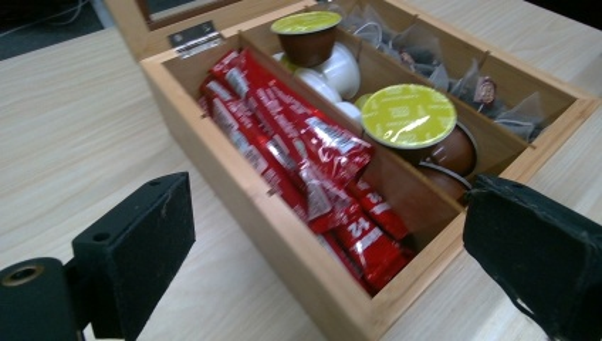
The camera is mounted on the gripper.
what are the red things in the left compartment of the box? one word Sachets
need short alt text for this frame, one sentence A gripper reaches over an open wooden box holding red sachets, capsules and tea bags.
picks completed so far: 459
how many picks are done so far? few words 459 picks
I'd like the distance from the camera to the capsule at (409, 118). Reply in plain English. Approximately 0.179 m.
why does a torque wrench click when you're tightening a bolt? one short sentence It clicks to tell you the set torque has been reached.
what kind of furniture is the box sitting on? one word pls Table
